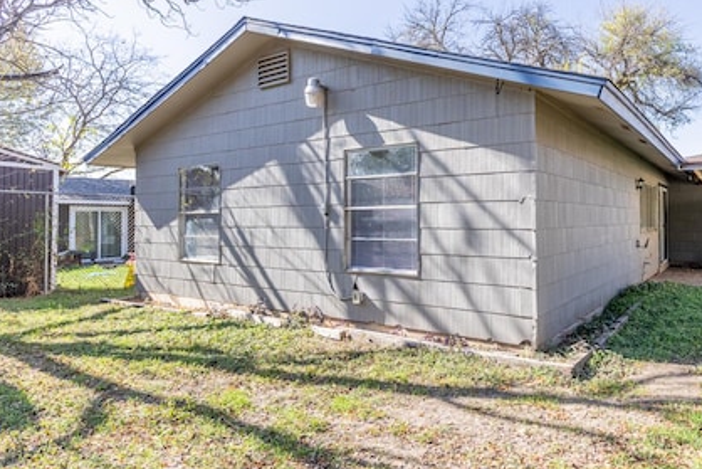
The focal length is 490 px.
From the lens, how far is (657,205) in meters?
10.8

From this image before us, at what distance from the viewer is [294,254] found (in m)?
6.85

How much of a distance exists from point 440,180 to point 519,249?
1.15 m

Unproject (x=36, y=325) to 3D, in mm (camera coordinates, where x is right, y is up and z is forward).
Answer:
(-4267, -1230, 7628)

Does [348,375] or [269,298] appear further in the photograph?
[269,298]

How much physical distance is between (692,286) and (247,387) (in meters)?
7.76

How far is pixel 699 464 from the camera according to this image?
8.57 ft

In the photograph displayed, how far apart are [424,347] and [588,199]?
301 cm

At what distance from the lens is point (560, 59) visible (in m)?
19.1

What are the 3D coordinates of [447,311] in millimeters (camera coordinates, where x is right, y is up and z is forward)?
(1060, -831, 5266)

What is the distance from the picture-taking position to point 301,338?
6.09m

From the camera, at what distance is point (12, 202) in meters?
11.0

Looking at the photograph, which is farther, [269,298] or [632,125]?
[269,298]

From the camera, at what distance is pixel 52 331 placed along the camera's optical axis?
7.16 meters

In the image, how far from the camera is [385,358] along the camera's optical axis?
5.11m

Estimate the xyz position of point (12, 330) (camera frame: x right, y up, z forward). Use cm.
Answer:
(-440, -125, 737)

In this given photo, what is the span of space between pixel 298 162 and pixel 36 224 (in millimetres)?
7347

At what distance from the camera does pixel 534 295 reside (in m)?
4.62

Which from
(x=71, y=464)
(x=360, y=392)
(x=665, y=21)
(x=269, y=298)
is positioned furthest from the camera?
(x=665, y=21)

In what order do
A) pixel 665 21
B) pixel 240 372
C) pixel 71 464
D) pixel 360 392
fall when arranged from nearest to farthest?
1. pixel 71 464
2. pixel 360 392
3. pixel 240 372
4. pixel 665 21

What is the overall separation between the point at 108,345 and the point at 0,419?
2104 millimetres

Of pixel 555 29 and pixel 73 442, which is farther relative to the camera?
pixel 555 29

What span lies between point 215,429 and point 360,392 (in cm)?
117
